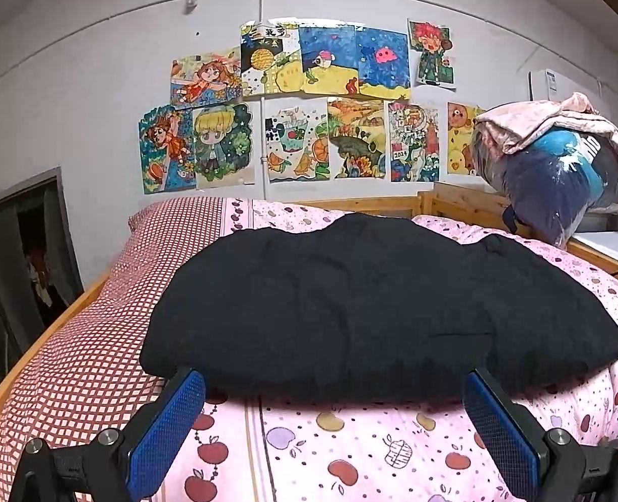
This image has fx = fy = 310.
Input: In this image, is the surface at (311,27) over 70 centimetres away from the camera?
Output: Yes.
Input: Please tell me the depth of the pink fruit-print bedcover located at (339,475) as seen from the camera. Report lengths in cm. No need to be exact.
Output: 16
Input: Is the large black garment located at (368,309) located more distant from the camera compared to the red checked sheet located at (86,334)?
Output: No.
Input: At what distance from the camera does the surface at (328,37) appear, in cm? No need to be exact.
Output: 111
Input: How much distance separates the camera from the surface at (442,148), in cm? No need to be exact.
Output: 132
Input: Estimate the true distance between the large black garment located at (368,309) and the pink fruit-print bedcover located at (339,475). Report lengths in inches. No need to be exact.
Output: 5
